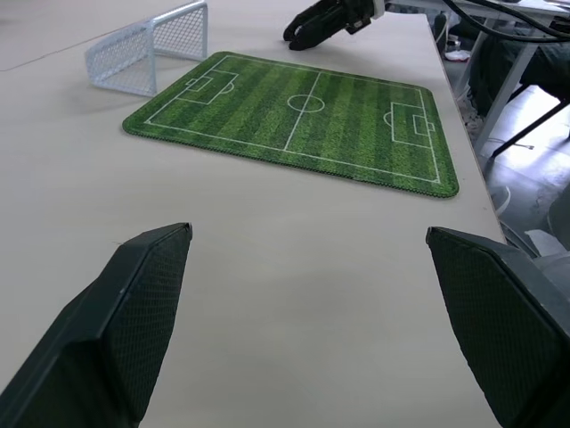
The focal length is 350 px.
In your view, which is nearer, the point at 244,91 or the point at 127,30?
the point at 127,30

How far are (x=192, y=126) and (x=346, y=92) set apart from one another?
15.4 cm

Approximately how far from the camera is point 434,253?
101 millimetres

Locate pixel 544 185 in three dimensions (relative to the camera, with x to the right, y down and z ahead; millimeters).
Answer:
(1031, -118, 1375)

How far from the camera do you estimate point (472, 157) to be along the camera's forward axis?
0.262 meters

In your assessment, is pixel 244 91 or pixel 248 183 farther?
pixel 244 91

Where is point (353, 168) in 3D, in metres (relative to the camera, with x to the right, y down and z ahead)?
(0.045, -0.030, 0.231)

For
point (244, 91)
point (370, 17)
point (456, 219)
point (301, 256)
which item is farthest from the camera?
point (370, 17)

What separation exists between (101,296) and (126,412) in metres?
0.022

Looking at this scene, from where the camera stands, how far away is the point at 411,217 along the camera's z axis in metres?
0.204

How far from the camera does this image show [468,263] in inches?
3.18

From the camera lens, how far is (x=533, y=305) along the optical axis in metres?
0.061

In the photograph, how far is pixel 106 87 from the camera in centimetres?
30.0

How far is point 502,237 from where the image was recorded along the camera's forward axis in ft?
0.646

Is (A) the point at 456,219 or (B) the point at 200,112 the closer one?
(A) the point at 456,219

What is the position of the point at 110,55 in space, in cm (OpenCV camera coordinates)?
(-14.6, -13.5, 29.5)

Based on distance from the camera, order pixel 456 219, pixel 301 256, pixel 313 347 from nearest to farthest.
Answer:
pixel 313 347, pixel 301 256, pixel 456 219

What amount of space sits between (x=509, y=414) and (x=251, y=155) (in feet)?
0.638

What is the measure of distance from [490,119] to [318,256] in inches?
54.70

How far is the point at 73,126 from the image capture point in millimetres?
249

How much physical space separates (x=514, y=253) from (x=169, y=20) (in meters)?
0.289

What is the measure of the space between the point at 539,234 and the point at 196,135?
4.237 feet

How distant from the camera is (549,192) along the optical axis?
4.402ft
